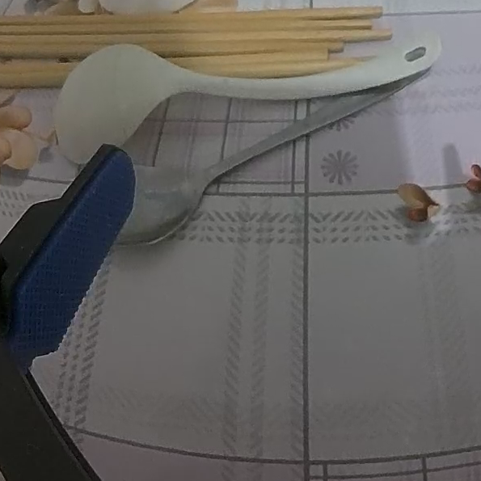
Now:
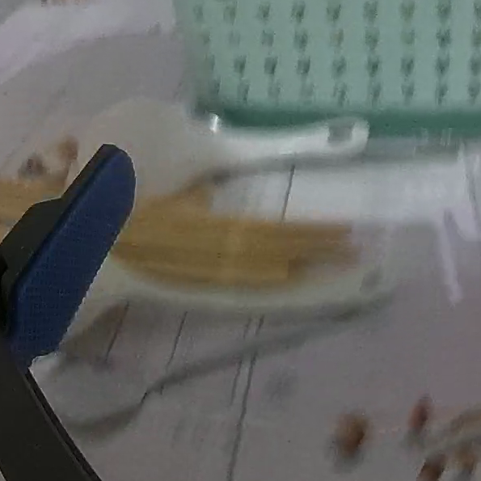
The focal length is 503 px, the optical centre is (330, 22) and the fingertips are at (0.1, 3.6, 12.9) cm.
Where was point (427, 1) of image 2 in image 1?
out of view
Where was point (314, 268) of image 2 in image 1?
[352, 47]
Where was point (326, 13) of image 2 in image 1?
out of view
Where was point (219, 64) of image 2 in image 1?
out of view
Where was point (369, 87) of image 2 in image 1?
out of view
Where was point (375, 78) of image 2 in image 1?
out of view
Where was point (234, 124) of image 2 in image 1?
out of view
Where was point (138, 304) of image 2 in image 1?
[181, 99]
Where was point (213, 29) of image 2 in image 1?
out of view
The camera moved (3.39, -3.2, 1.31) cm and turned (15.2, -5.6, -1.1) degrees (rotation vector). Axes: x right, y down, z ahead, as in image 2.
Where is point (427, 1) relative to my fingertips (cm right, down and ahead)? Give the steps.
Same point in image 1: out of view, so can't triangulate
Estimated depth ≈ 20.4 cm
Right of the camera = (x − centre x) × depth ÷ focal length = (427 − 330) × 20.4 ÷ 503 = 3.9 cm
Down from the camera = (y − centre y) × depth ÷ focal length = (1 − 22) × 20.4 ÷ 503 = -0.9 cm
From the fingertips = (right, down, depth) − fingertips = (3.9, -0.9, 20.4) − (0.1, 3.6, 12.9) = (3.8, -4.5, 7.5) cm
Is that point where the fingertips would close? no
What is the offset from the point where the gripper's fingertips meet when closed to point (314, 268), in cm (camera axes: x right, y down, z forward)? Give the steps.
Same point in image 1: (352, 47)
Lens distortion: large, but it mostly cancels out here
Without the rotation = (352, 47) rotated by (-15.2, 5.6, 1.1) degrees = (402, 188)
Parallax in x = 402 − 314 = 88 px
Pixels from centre = 402 − 330 = 72 px
Depth = (focal length × move right − pixels from centre × move ahead) ÷ parallax = (503 × 3.39 − 72 × 1.31) ÷ 88 = (1705.17 − 94.32) ÷ 88 = 1610.85 ÷ 88 = 18.3 cm
Right of the camera ≈ -0.7 cm
Down from the camera ≈ 9.8 cm
From the fingertips = (right, down, depth) − fingertips = (-0.7, 9.8, 18.3) − (0.1, 3.6, 12.9) = (-0.8, 6.2, 5.4) cm
Is that point where the fingertips would close? no
